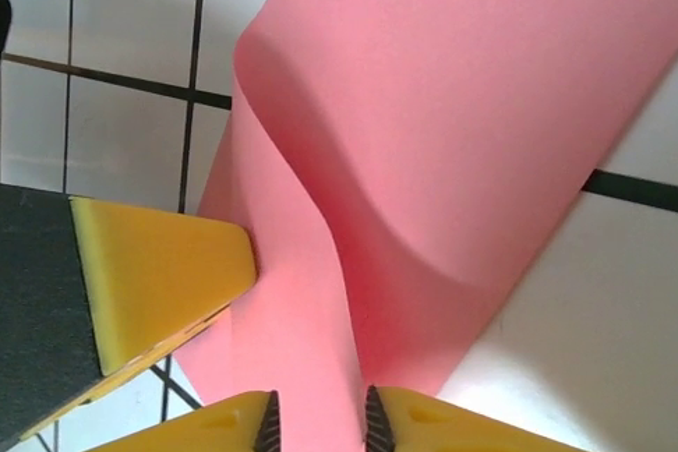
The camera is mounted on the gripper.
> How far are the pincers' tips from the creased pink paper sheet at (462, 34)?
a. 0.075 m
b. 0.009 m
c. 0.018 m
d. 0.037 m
a
